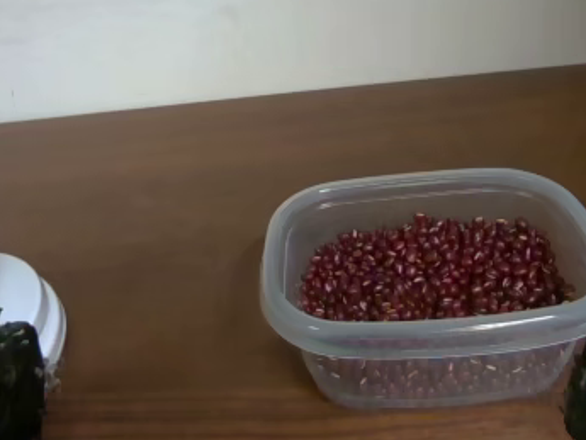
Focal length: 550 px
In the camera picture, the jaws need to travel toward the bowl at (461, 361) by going down.
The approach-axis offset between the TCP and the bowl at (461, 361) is 11.0 centimetres.
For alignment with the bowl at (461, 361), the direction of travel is right.
